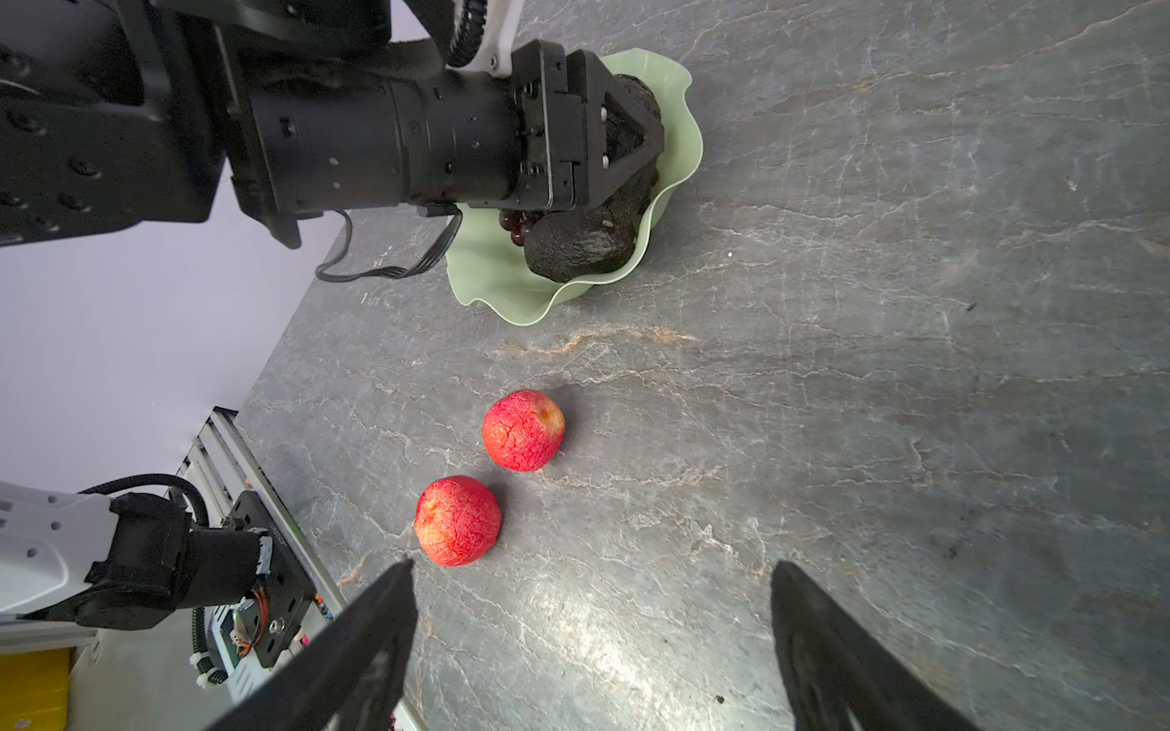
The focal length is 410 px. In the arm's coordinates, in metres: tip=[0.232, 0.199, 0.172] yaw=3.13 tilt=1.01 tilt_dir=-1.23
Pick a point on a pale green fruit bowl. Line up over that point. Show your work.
Pale green fruit bowl: at (489, 275)
Going straight down, the gripper lands at: (730, 571)
Offset right in the image ≈ -0.152 m
Offset up in the image ≈ 0.205 m
Image right, in the arm's axes = (cos(yaw), sin(yaw)) = (cos(3.13), sin(3.13)) = (-1.000, 0.012)
Image up, in the arm's axes = (-sin(yaw), cos(yaw)) = (-0.012, -1.000)
Move = offset right * image right + offset up * image up = -0.152 * (-1.000, 0.012) + 0.205 * (-0.012, -1.000) = (0.150, -0.207) m
New position = tip + move = (0.232, 0.199) + (0.150, -0.207) = (0.382, -0.008) m
Length of the move = sqrt(0.150^2 + (-0.207)^2) = 0.256 m
Lined up to begin with (within 0.02 m)? 0.256 >= 0.02, so no
